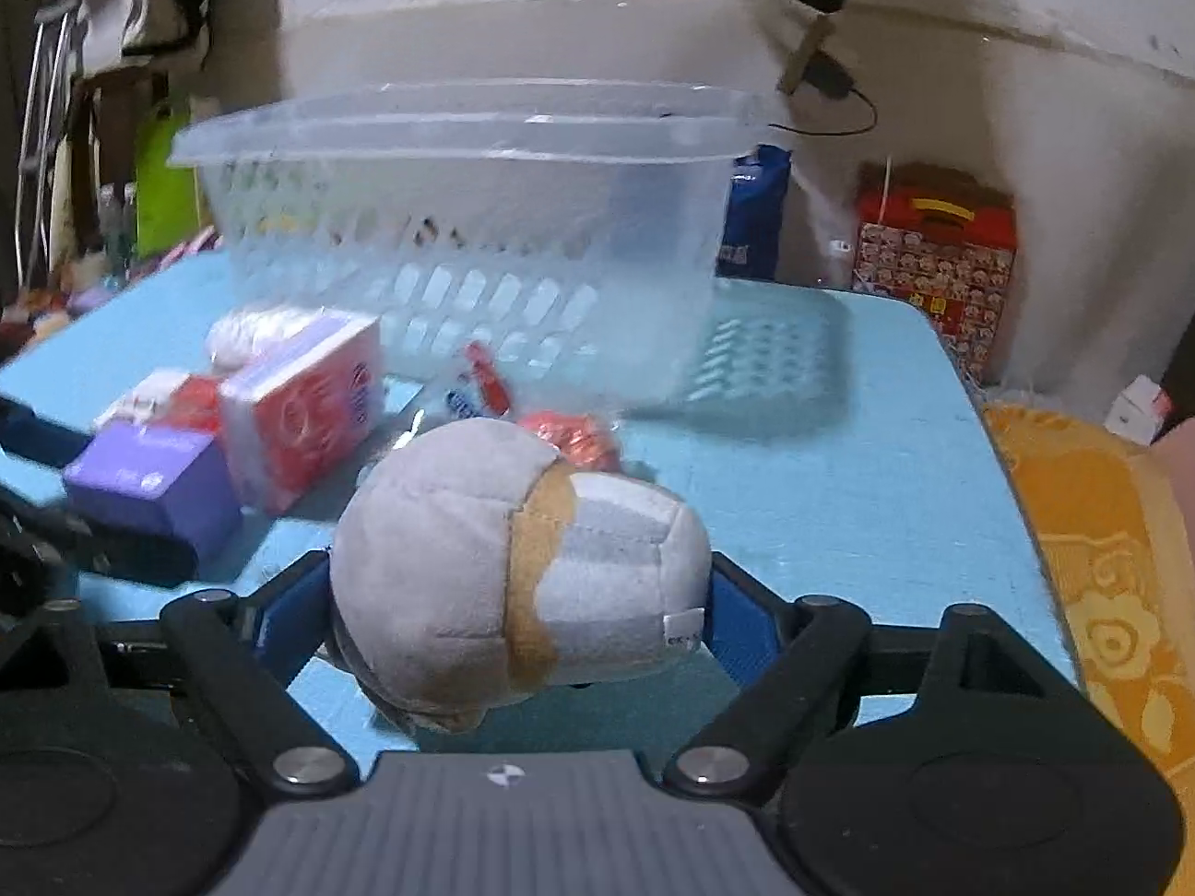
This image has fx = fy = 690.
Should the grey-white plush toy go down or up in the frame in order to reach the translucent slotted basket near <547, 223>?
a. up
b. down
a
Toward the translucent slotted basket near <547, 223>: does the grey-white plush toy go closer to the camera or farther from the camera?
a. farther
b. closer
a
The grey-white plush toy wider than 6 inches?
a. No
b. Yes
a
